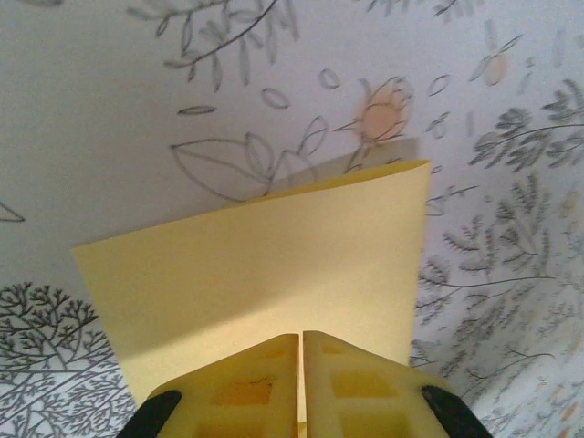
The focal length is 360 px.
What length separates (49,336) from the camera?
3.12 inches

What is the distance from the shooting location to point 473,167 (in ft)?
0.423

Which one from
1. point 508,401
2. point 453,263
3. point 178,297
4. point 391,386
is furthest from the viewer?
point 508,401

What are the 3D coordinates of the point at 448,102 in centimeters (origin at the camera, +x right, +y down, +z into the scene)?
(4.8, -3.7, 11.2)

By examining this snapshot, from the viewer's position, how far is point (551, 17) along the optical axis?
120mm

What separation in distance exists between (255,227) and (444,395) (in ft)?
0.185

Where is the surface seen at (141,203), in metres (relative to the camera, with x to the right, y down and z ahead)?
(-0.034, -0.003, 0.079)

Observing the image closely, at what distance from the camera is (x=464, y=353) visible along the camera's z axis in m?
0.177

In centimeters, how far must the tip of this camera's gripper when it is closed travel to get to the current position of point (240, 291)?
2.3

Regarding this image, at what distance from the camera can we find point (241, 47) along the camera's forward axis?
77 mm

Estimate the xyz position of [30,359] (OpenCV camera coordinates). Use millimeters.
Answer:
(-59, 32, 79)

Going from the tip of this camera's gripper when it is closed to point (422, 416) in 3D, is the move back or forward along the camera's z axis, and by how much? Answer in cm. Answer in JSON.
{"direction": "back", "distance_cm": 3.9}

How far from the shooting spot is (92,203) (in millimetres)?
74

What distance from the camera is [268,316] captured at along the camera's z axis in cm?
10.6

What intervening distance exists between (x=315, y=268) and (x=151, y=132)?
2.34 inches

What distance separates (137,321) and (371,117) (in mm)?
82

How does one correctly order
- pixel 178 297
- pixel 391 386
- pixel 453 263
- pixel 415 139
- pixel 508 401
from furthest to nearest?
1. pixel 508 401
2. pixel 453 263
3. pixel 415 139
4. pixel 178 297
5. pixel 391 386

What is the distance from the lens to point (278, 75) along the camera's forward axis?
8.3 cm

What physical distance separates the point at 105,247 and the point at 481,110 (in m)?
0.122

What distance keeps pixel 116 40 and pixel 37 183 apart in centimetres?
3.1

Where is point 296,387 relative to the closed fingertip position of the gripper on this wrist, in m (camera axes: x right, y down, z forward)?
(-0.002, -0.003, -0.027)

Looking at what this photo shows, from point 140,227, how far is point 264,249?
0.032m

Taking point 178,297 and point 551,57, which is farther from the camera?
point 551,57

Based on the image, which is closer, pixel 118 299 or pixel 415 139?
pixel 118 299

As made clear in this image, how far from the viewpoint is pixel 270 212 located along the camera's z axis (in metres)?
0.094

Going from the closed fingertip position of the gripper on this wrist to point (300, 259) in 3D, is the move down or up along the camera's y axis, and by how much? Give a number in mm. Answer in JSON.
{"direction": "up", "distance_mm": 23}

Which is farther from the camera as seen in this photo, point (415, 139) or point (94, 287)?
point (415, 139)
